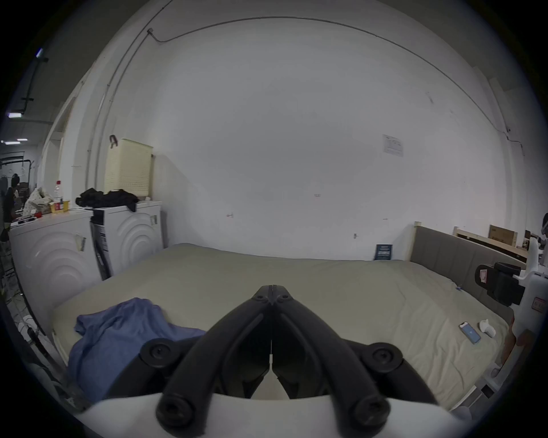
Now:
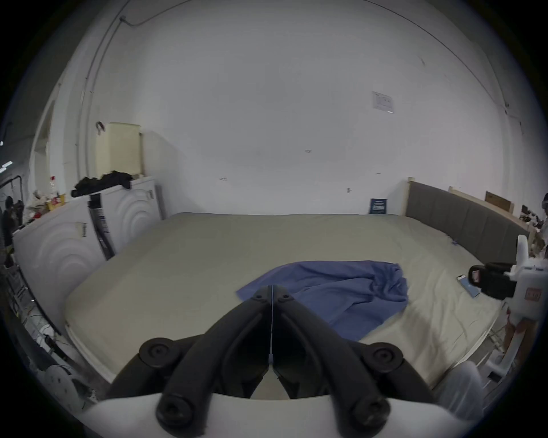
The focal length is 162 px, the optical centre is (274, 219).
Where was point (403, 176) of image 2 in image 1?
[410, 221]
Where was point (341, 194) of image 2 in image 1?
[347, 240]
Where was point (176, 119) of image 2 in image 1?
[189, 147]
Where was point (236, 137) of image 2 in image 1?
[246, 175]
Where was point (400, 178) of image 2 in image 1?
[406, 223]
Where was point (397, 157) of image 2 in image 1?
[404, 201]
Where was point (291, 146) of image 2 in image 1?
[301, 190]
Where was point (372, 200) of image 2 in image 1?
[378, 246]
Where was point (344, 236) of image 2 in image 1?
[348, 286]
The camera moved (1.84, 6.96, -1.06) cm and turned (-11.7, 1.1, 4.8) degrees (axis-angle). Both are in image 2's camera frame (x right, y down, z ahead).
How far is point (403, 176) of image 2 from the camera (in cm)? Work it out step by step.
Same point in image 1: (410, 221)
Lens distortion: too large to triangulate
Estimated depth ≈ 110.8 cm
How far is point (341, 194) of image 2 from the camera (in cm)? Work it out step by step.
Same point in image 1: (347, 240)
Lens distortion: small
Without the rotation = (347, 240) rotated by (11.7, -1.1, -4.8) degrees = (343, 201)
Shift in y = 201 - 194 = 7 px, too small to triangulate
Estimated depth ≈ 119.3 cm
